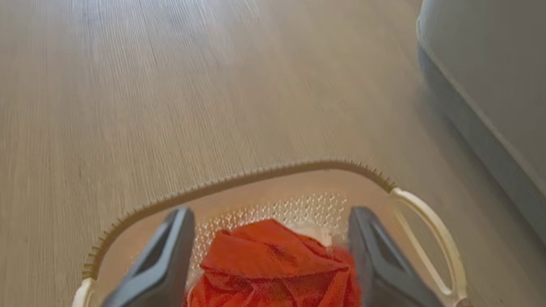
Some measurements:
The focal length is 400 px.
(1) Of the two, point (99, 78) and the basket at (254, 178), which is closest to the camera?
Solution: The basket at (254, 178).
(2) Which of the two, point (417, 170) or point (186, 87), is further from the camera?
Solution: Point (186, 87).
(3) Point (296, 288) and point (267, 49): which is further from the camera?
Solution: Point (267, 49).
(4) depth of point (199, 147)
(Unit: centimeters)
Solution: 60.3 cm.
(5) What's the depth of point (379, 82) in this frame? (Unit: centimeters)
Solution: 70.7 cm.
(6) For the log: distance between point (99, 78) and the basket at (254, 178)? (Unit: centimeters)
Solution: 44.6 cm.
